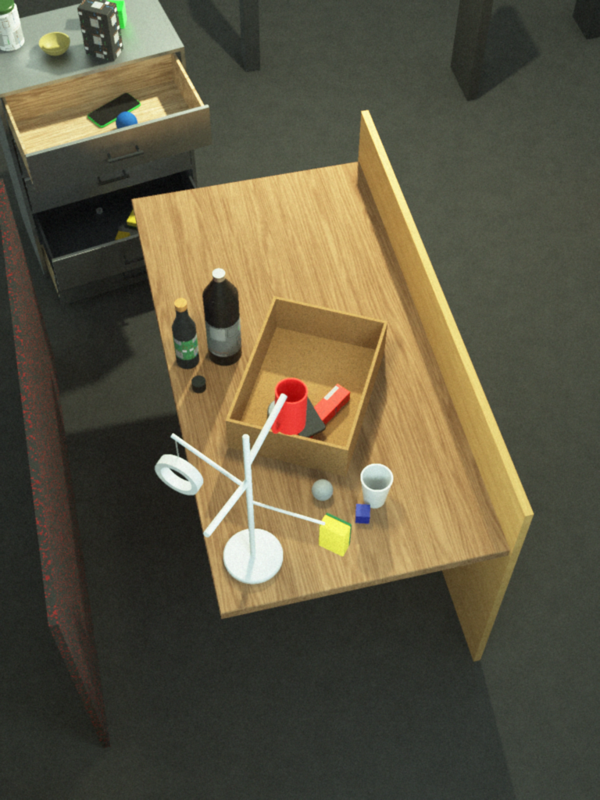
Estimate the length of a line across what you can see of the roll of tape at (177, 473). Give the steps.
Real size ≈ 10.2 cm
Edges: (158, 461), (198, 487)
Apparent size = √((198 - 158)² + (487 - 461)²) = 48 px
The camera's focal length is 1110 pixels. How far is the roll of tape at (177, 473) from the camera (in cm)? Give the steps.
Distance = focal length · real size / apparent size = 1110 · 10.2 / 48 = 235.9 cm
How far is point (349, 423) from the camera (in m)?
2.769
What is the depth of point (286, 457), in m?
2.688
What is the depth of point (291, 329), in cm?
293.0
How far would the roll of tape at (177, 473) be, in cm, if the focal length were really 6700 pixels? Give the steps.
Distance = focal length · real size / apparent size = 6700 · 10.2 / 48 = 1423.8 cm
